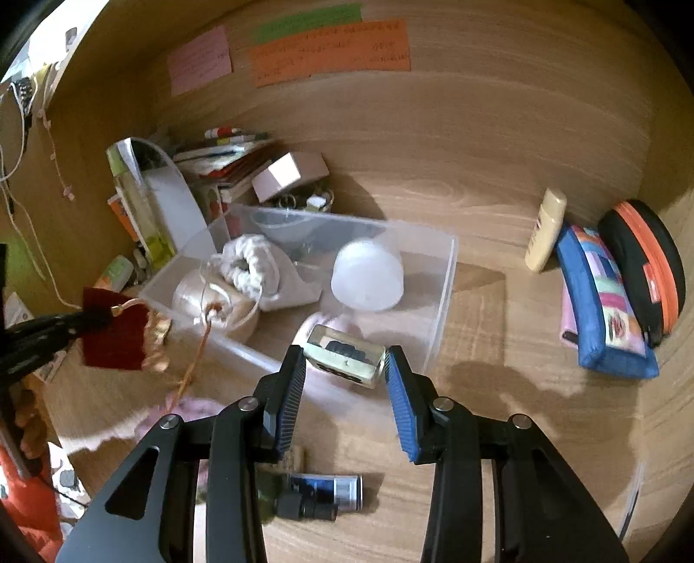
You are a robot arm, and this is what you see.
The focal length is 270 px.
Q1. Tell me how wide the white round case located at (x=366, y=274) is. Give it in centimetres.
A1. roughly 6.2 centimetres

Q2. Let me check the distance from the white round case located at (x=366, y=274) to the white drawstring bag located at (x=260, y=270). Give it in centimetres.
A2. roughly 8.9 centimetres

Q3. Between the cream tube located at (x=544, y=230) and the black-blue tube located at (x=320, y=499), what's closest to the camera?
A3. the black-blue tube

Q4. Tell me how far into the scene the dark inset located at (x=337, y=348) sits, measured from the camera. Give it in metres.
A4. roughly 0.118 metres

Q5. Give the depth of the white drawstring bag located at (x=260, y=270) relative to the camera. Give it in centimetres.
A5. roughly 21.3 centimetres

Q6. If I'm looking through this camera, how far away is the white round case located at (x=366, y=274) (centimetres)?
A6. roughly 22.9 centimetres

